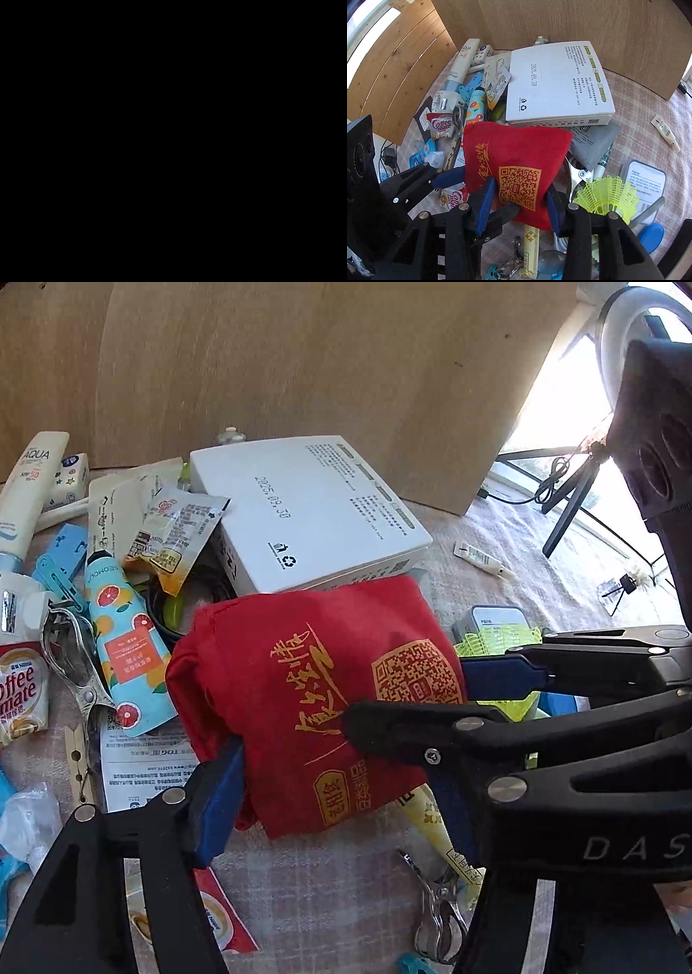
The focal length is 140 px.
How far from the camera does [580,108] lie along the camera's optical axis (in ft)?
0.421

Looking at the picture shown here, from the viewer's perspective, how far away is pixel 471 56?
248 millimetres

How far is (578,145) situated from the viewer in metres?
0.144

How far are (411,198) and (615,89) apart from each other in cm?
29.6

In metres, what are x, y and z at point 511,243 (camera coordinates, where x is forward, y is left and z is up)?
(0.156, 0.011, -0.143)

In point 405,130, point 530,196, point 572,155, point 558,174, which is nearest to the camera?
point 530,196

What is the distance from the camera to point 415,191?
0.101 m

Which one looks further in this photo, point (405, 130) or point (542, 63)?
point (405, 130)

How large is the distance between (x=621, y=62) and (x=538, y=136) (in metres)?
0.192

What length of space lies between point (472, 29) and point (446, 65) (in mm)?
162

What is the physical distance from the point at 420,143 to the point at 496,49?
0.286m

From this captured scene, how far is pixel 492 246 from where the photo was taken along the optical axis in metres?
0.161

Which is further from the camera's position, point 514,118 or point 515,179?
point 514,118

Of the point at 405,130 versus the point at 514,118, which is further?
the point at 405,130

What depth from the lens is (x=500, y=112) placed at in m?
0.217

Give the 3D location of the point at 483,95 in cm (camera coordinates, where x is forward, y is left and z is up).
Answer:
(21.4, 5.7, 7.2)

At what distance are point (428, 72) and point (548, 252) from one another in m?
0.499

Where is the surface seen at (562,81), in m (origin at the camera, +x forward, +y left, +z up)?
(0.142, -0.048, 0.066)

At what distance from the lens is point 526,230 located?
0.451 feet

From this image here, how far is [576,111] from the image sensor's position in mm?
130

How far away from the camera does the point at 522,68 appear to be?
167 millimetres

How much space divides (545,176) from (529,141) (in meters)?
0.031

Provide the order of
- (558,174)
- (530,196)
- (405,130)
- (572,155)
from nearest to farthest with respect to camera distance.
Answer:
(530,196) < (572,155) < (558,174) < (405,130)
